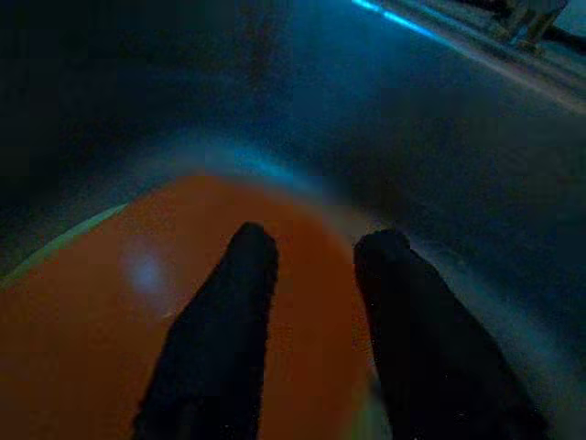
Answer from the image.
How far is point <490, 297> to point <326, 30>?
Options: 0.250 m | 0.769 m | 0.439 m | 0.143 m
0.250 m
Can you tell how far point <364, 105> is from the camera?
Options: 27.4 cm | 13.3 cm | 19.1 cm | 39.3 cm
27.4 cm
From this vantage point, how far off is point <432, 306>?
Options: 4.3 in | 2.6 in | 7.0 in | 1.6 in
2.6 in
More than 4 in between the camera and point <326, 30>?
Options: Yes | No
Yes
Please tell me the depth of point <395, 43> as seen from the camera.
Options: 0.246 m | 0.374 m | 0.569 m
0.246 m
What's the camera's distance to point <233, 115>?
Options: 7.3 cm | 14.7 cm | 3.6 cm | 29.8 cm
29.8 cm
